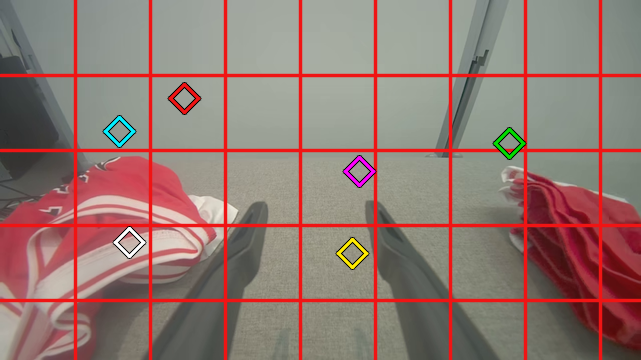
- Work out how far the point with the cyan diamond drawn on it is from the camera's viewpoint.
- Maybe 0.613 m.
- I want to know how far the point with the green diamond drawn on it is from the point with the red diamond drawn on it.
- About 0.874 m, straight-line.
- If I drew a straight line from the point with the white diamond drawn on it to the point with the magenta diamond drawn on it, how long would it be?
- I get 0.269 m.
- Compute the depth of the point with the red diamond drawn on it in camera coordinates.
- About 0.581 m from the camera.
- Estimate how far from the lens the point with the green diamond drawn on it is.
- The depth is 0.692 m.
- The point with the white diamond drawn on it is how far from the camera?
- I'd estimate 0.152 m.
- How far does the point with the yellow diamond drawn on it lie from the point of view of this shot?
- It's about 0.213 m away.
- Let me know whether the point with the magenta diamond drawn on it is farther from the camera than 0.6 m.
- No
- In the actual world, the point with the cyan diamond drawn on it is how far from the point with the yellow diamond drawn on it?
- About 0.704 m, straight-line.
